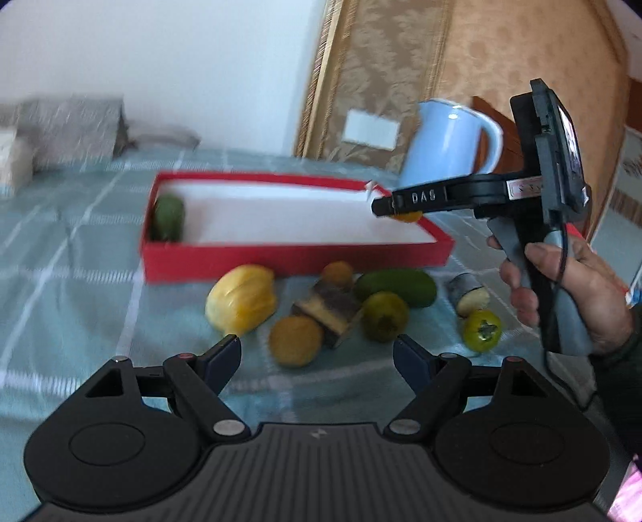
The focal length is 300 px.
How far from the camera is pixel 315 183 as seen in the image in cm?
42.0

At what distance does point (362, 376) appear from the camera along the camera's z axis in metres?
0.174

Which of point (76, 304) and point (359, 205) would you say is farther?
point (359, 205)

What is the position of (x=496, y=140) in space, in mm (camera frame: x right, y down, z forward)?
(398, -282, 539)

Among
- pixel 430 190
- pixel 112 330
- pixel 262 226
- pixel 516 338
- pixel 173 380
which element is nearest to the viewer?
pixel 173 380

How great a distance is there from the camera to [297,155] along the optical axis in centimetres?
75.7

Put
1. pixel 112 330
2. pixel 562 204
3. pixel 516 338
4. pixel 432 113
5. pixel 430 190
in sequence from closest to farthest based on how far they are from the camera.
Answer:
pixel 562 204, pixel 112 330, pixel 430 190, pixel 516 338, pixel 432 113

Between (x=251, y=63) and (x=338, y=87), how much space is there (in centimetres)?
24.6

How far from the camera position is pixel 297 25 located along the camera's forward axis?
0.637 meters

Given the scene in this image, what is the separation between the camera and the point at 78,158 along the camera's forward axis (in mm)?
372

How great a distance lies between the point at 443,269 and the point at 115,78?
871 millimetres

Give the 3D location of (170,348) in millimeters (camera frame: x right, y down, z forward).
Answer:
(-88, 49, 160)

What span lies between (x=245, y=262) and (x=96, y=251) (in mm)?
143

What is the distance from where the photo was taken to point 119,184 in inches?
13.77

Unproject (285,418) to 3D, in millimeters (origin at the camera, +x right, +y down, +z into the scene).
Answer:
(-17, 77, 140)

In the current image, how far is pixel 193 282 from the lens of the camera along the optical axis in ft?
0.703

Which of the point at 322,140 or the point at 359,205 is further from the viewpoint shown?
the point at 322,140

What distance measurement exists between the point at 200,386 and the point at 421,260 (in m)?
0.275

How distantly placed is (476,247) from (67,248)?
54.2 centimetres

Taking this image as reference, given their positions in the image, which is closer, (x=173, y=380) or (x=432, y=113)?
(x=173, y=380)

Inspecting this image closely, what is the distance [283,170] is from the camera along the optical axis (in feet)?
1.828

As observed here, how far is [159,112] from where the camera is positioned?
64.5 cm

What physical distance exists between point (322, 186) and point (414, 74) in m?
0.629
